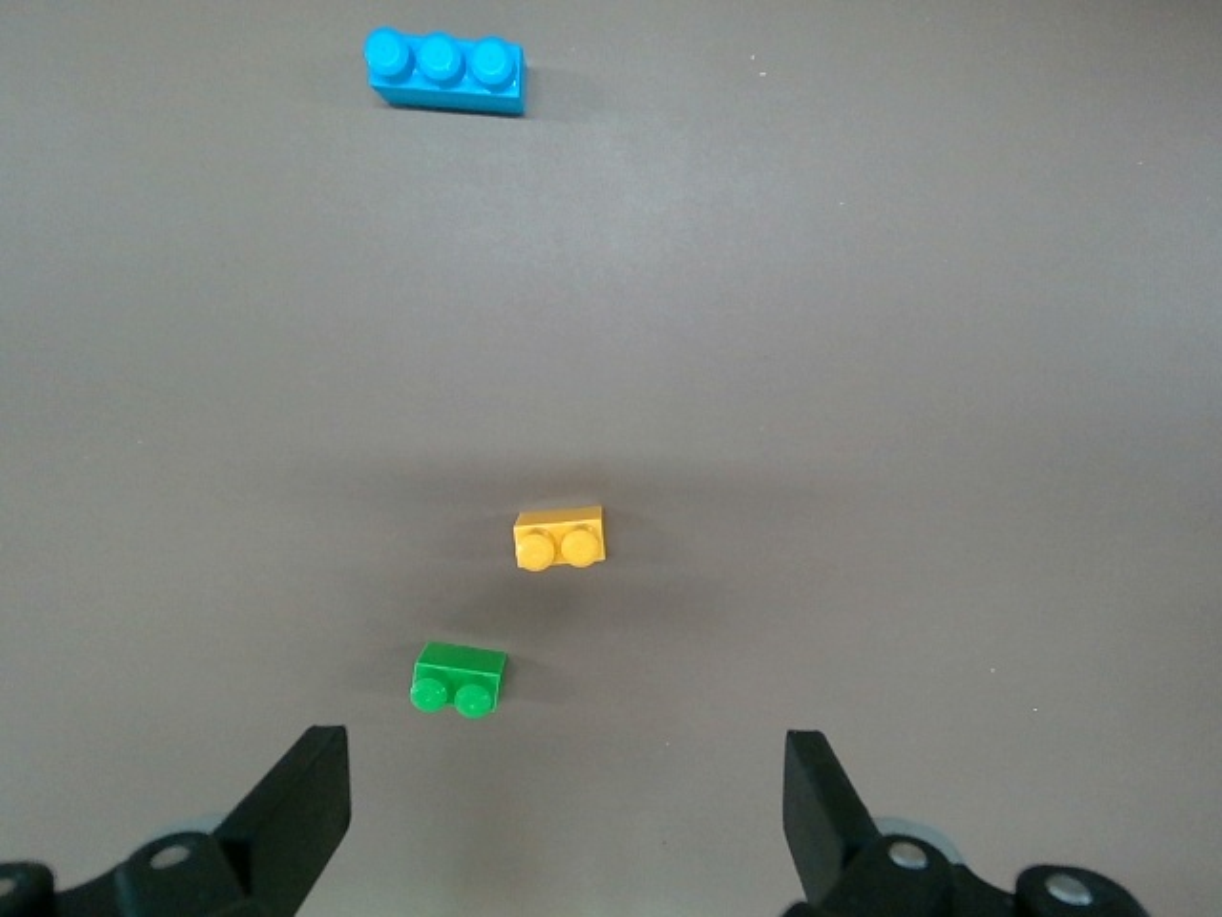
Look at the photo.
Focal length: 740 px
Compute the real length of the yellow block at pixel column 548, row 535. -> 5.9cm
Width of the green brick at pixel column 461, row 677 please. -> 6.0cm
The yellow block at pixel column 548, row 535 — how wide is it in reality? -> 3.8cm
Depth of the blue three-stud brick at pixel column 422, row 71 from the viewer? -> 45.5cm
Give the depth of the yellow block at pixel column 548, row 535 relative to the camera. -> 50.8cm
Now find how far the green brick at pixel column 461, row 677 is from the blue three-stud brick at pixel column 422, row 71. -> 40.3cm
